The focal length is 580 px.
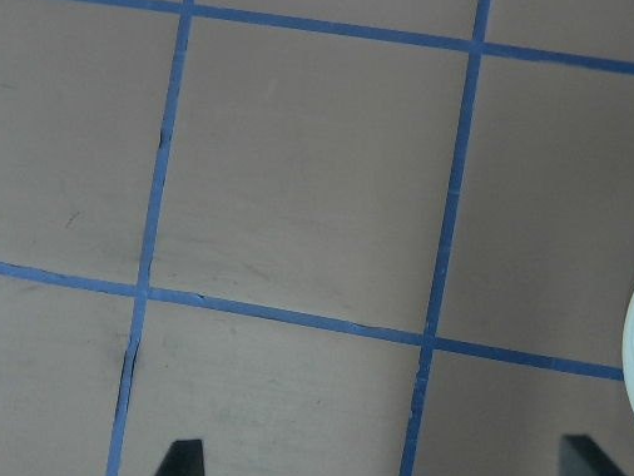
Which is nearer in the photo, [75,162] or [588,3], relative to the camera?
[588,3]

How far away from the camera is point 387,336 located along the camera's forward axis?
1.534 feet

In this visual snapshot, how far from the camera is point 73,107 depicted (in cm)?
50.1

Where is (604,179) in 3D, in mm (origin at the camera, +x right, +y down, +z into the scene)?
(226, -46, 449)

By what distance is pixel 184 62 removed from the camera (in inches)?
19.28

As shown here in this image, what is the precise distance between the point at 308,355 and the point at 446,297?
121 mm

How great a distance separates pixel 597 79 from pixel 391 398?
0.990 ft

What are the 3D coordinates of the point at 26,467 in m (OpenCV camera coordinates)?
(-0.249, 0.197, 0.503)

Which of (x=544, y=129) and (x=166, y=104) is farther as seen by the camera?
(x=166, y=104)

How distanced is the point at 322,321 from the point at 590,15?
1.062 feet

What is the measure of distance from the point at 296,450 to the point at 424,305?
0.521 feet

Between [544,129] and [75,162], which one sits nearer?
[544,129]

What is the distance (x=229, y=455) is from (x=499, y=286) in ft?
0.85

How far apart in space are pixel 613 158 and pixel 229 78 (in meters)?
0.32

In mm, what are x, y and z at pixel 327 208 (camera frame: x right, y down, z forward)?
(9, -24, 474)

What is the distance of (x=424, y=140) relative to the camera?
466mm

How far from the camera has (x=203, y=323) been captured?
0.48 m

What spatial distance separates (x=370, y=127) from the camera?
1.544 feet

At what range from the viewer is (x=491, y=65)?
0.46 m

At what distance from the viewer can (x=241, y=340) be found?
482 millimetres

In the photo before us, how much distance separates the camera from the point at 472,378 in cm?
45.9
